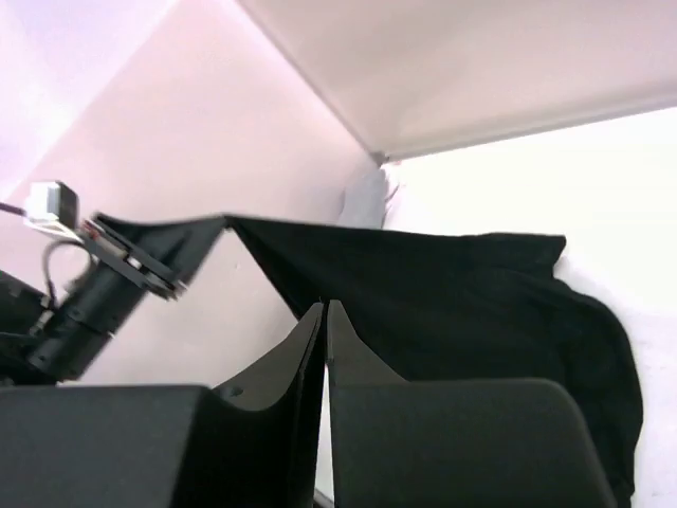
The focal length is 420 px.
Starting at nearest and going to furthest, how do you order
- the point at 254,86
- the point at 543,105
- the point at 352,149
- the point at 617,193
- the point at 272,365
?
the point at 272,365
the point at 617,193
the point at 543,105
the point at 254,86
the point at 352,149

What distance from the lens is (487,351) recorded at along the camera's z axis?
0.550 meters

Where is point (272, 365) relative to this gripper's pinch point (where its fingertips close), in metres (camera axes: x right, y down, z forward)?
(-0.010, 0.004, -0.059)

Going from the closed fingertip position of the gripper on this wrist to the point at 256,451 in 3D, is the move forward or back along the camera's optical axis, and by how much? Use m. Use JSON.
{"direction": "back", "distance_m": 0.099}

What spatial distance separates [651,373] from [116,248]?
55.0 cm

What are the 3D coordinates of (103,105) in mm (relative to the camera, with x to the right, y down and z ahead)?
(-400, -257, 694)

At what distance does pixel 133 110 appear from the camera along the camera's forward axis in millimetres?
726

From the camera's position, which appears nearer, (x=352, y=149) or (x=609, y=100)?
(x=609, y=100)

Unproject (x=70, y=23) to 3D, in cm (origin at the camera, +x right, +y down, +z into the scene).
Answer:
(-43.4, -37.5, 66.0)

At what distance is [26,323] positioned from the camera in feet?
1.142

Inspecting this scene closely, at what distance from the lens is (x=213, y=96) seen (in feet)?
2.679

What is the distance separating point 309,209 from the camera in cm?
98.6

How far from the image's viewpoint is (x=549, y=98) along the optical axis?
2.378 feet

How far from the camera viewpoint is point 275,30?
2.866ft

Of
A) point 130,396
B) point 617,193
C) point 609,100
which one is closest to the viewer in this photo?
point 130,396

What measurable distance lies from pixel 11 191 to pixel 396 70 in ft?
2.288

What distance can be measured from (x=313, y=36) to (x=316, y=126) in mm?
200

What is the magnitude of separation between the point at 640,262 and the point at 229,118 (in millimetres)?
742

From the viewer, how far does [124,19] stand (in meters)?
0.708

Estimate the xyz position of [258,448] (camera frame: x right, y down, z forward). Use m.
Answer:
(-0.010, 0.023, 0.050)

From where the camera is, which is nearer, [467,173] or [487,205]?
[487,205]

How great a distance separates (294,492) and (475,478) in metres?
0.050

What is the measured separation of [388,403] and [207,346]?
0.875 m

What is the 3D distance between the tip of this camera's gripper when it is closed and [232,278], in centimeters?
75.8

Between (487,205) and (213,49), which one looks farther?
(213,49)

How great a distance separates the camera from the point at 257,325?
919 millimetres

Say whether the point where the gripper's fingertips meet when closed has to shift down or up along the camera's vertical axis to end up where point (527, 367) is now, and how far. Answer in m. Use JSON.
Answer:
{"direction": "down", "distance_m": 0.117}
